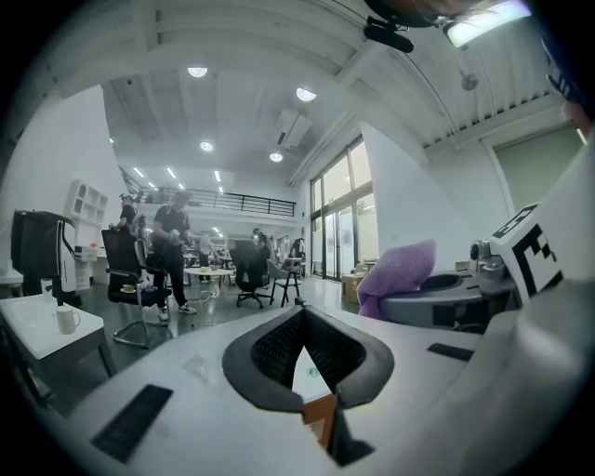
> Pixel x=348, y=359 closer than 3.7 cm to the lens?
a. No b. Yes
a
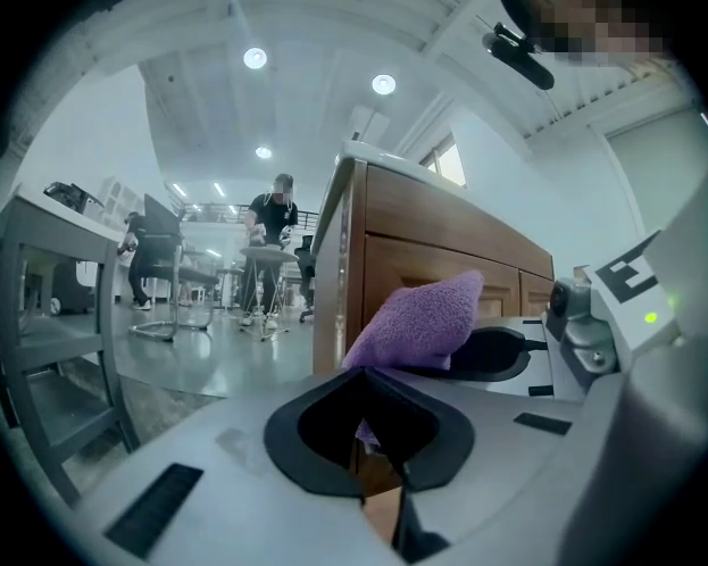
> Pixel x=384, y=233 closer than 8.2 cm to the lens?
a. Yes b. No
b
